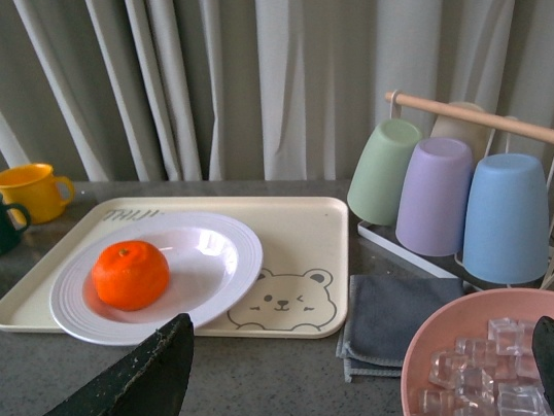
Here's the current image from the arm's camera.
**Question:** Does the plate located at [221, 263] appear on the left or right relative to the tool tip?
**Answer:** left

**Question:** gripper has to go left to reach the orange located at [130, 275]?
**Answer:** yes

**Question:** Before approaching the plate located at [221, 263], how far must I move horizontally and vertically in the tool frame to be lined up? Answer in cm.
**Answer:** left: 13.5 centimetres, down: 19.8 centimetres

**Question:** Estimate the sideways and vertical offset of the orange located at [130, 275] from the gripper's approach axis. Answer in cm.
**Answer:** left: 20.4 centimetres, down: 16.5 centimetres

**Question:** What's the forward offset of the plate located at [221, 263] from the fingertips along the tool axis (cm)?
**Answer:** 32.1 centimetres

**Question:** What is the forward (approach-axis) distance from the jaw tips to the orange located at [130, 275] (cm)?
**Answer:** 25.0 centimetres

